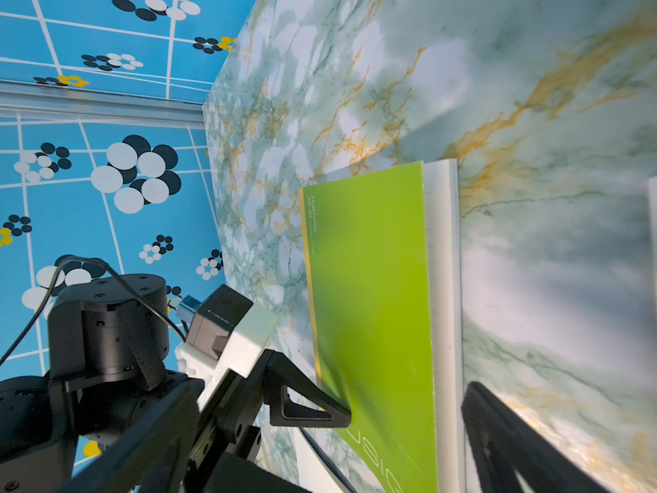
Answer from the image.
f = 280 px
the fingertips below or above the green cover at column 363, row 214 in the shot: below
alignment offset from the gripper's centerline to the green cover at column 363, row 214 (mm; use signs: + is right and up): (28, 22)
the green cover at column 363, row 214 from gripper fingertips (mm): 113
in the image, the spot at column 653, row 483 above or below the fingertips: below
